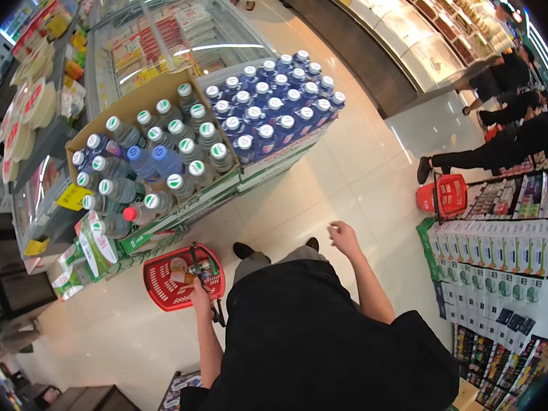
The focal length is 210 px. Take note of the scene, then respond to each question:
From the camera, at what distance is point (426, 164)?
1522 millimetres

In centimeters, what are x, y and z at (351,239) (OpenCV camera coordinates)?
(21.2, 9.1, 54.1)

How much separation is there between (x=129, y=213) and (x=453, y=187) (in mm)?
2200

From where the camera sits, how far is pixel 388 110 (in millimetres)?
1428

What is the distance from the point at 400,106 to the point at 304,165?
92.4cm

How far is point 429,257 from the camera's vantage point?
1481mm

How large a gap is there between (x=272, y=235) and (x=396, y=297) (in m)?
1.28

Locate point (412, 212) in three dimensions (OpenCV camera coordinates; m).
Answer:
(1.206, 0.055, 1.548)

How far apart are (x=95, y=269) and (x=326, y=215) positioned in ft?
4.78

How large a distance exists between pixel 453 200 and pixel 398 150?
71.1 centimetres

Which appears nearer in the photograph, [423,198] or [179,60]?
[179,60]

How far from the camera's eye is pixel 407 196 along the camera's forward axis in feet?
5.11

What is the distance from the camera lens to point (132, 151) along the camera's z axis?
1.283ft

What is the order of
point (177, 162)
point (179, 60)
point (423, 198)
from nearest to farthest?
point (177, 162) < point (179, 60) < point (423, 198)

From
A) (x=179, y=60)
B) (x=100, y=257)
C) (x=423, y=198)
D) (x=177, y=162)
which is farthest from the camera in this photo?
(x=423, y=198)

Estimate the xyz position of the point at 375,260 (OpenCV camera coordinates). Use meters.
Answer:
(0.794, 0.428, 1.476)

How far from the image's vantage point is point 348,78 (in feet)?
5.17

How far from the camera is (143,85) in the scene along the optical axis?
381mm

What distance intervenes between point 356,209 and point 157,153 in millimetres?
1399

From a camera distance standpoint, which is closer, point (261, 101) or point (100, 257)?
point (261, 101)

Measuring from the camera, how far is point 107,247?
66.7cm

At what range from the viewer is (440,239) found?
4.216 feet
